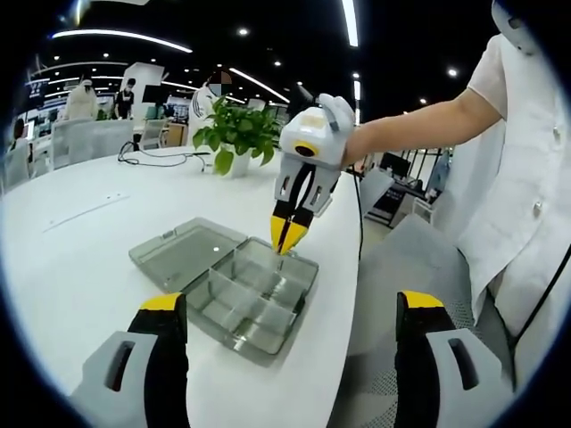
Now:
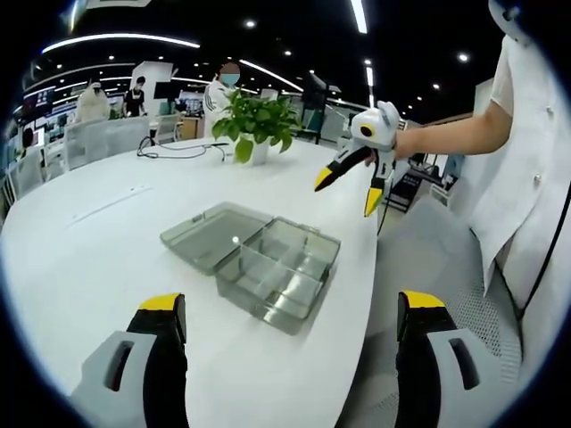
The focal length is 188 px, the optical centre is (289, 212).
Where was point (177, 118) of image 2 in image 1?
[163, 123]
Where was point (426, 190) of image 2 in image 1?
[410, 206]
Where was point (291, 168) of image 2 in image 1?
[271, 182]
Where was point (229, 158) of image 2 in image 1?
[209, 168]
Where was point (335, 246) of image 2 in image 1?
[313, 270]
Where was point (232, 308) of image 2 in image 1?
[201, 336]
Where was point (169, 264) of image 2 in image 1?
[138, 283]
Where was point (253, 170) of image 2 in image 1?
[233, 183]
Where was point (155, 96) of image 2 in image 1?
[144, 100]
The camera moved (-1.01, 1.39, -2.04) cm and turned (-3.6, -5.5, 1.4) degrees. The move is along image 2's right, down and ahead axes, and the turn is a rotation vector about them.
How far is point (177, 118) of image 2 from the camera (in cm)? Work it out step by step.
In image 1: (163, 123)
Lens distortion: too large to triangulate
Estimated depth ≈ 221.0 cm
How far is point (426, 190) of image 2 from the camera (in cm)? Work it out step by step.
In image 1: (410, 206)
Lens distortion: too large to triangulate
Estimated depth ≈ 232.4 cm
